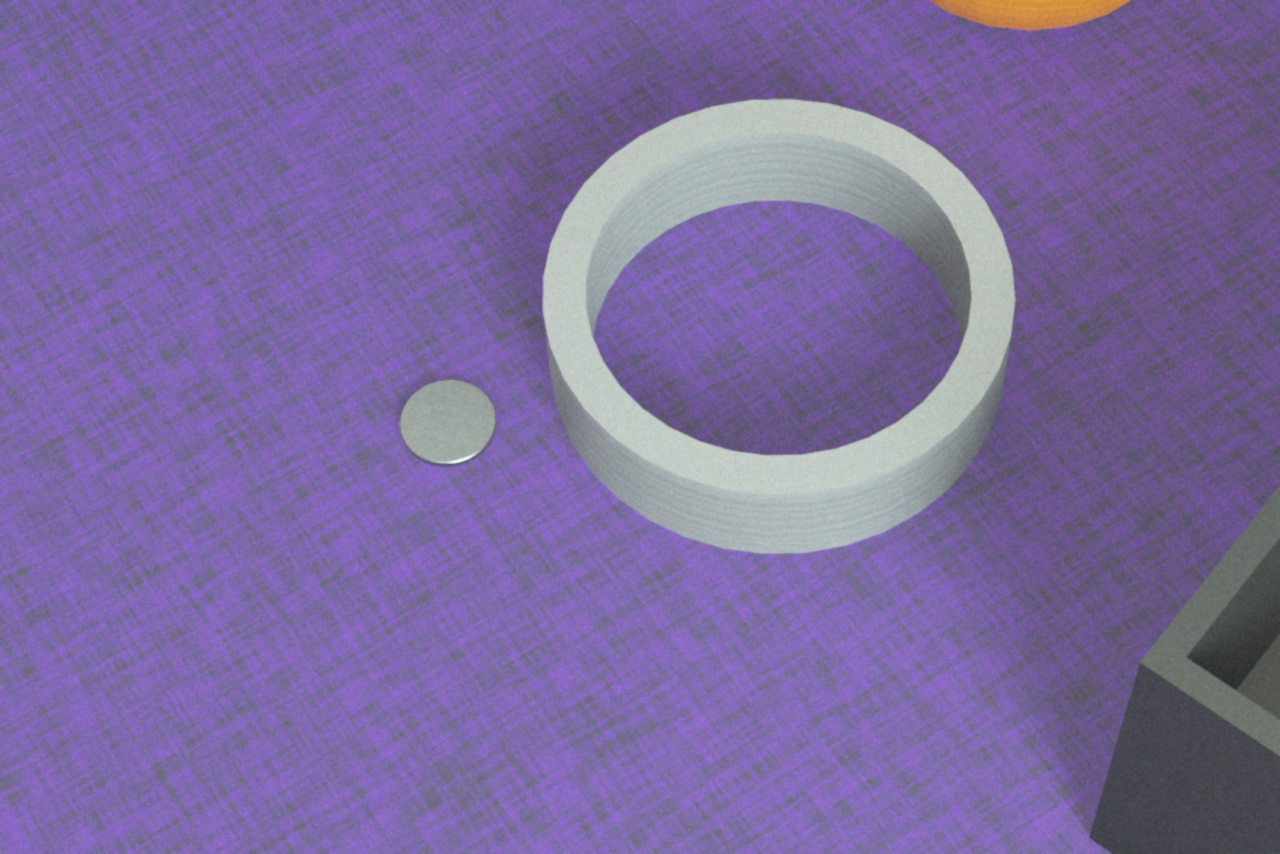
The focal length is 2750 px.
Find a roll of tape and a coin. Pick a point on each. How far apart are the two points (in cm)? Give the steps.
Roll of tape: pixel (774, 169), depth: about 57.2 cm
Coin: pixel (448, 423), depth: about 55.4 cm
Difference in the image plane: about 8.5 cm
Depth difference = 57.2 - 55.4 = 1.8 cm
Total distance = sqrt(difference in the image plane^2 + depth difference^2) = sqrt(8.5^2 + 1.8^2) = 8.7 cm
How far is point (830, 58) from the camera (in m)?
0.600
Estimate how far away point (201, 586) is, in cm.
53.9
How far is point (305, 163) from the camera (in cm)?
59.0
